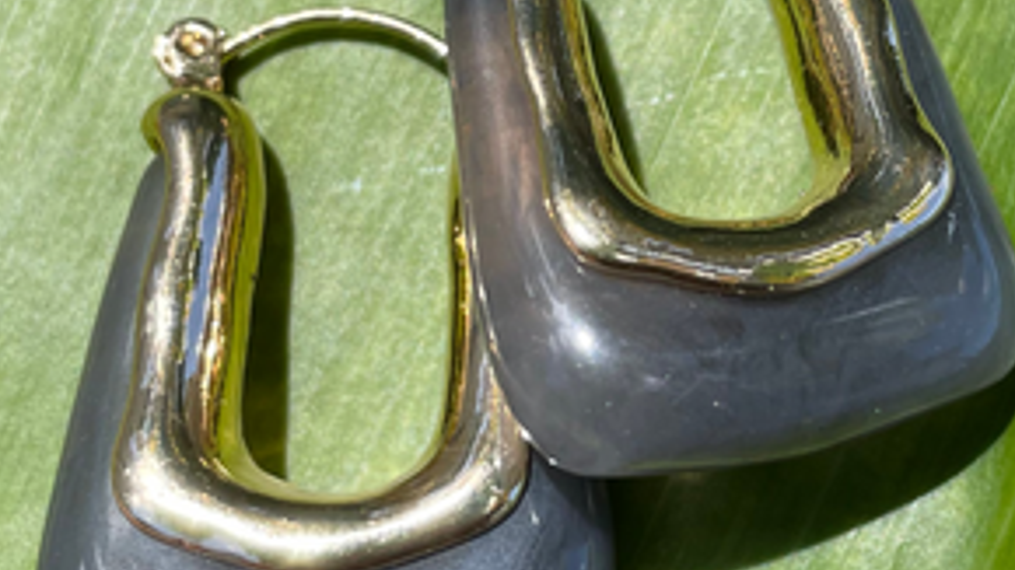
> distance the pair of earring at x=526, y=330 and the gray lucite hoop earring at x=267, y=550
1.5 centimeters.
